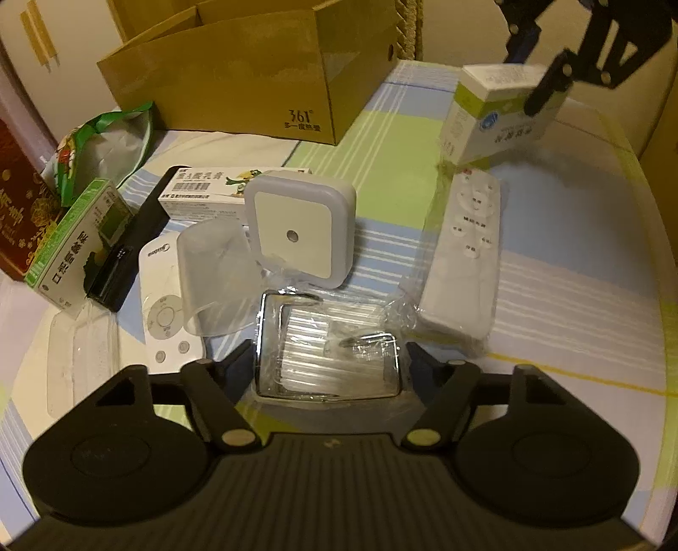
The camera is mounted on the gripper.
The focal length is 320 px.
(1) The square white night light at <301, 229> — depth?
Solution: Roughly 0.164 metres from the viewpoint.
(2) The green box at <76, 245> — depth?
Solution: Roughly 0.187 metres from the viewpoint.
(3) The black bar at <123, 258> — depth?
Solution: Roughly 0.209 metres from the viewpoint.
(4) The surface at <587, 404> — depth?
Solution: Roughly 0.125 metres from the viewpoint.
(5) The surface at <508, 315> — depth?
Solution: Roughly 0.162 metres from the viewpoint.
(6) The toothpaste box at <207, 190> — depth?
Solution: Roughly 0.215 metres from the viewpoint.
